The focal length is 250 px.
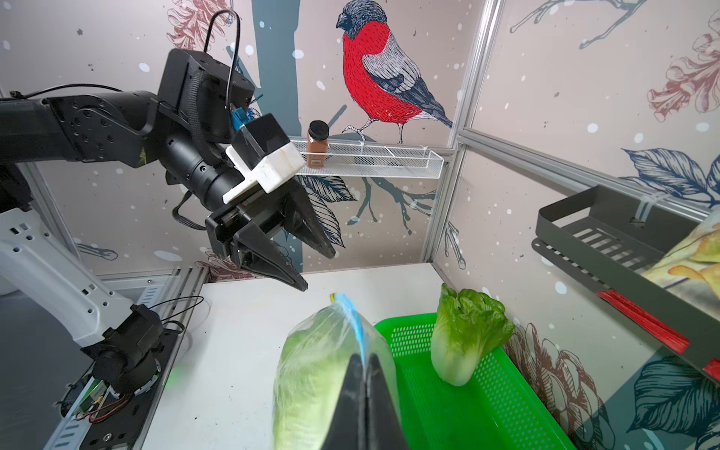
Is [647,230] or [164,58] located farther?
[164,58]

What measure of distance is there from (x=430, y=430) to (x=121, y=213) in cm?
83.5

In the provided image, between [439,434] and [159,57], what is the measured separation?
0.873m

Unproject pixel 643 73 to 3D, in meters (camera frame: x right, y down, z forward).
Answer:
(0.436, -0.215, 0.388)

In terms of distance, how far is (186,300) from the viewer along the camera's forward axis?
0.642 m

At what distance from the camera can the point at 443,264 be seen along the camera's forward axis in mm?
891

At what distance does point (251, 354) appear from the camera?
545 millimetres

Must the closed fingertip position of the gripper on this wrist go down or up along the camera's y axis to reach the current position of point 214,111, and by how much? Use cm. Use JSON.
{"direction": "up", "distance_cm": 15.3}

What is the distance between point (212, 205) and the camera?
0.267 m

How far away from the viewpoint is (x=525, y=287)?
1.969 feet

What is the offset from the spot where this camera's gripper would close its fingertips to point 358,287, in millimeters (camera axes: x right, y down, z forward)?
(-8, 130, 658)

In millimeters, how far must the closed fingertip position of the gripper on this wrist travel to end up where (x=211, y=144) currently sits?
266

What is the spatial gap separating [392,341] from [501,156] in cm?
46.2

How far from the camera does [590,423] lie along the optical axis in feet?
1.543

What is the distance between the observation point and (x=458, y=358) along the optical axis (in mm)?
487

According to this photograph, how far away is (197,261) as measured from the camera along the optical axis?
0.741 m

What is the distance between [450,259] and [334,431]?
0.854m

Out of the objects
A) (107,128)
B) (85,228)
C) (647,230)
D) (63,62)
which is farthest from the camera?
(85,228)

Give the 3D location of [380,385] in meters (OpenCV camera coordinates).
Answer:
(0.006, 0.046, 0.076)

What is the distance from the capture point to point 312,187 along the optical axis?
732 mm

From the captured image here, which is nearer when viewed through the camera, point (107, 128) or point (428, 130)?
point (107, 128)

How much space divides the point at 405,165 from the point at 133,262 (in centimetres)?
79.6

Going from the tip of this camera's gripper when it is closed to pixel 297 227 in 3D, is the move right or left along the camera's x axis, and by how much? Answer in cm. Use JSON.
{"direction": "left", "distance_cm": 7.6}

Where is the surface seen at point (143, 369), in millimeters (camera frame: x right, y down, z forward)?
(-385, 242, 445)

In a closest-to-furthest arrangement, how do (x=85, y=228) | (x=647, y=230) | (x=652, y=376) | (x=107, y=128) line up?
(x=107, y=128)
(x=647, y=230)
(x=652, y=376)
(x=85, y=228)

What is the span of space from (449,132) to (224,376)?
2.630 ft

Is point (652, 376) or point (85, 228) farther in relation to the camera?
point (85, 228)
